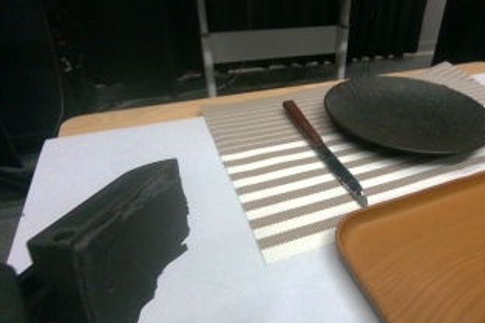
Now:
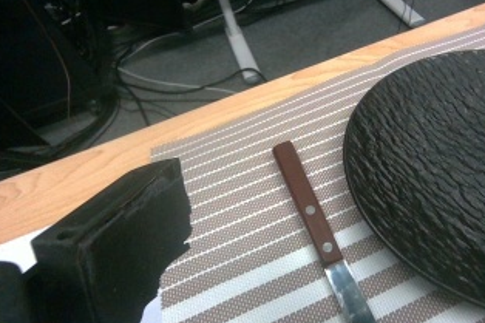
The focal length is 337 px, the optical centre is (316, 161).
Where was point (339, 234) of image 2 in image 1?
[322, 136]
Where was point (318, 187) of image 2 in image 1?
[308, 122]
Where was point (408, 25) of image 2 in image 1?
hidden
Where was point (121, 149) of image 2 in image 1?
[175, 106]
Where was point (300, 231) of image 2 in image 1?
[298, 135]
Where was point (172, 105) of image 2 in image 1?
hidden
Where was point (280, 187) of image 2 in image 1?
[285, 121]
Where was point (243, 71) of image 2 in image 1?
hidden
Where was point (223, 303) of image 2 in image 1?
[256, 156]
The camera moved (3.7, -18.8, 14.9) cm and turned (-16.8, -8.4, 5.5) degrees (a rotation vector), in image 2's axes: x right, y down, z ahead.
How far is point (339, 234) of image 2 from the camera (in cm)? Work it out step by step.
Match in image 1: (322, 136)
Lens distortion: small
Corrected for the turn = (322, 136) rotated by (16.8, 8.4, -5.5) degrees = (367, 27)
Disparity in y = 27 - 234 = -207 px
Pixels from centre = 27 - 161 = -134 px
Depth = (focal length * move down - pixels from centre * move ahead) / disparity = (337 * (-18.8) - (-134) * 14.9) / (-207) = (-6335.6 - (-1996.6)) / (-207) = -4339 / (-207) = 21.0 cm
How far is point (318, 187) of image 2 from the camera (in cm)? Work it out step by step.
Match in image 1: (308, 122)
Lens distortion: small
Corrected for the turn = (308, 122) rotated by (16.8, 8.4, -5.5) degrees = (350, 13)
Disparity in y = 13 - 187 = -174 px
Pixels from centre = 13 - 161 = -148 px
Depth = (focal length * move down - pixels from centre * move ahead) / disparity = (337 * (-18.8) - (-148) * 14.9) / (-174) = (-6335.6 - (-2205.2)) / (-174) = -4130.4 / (-174) = 23.7 cm
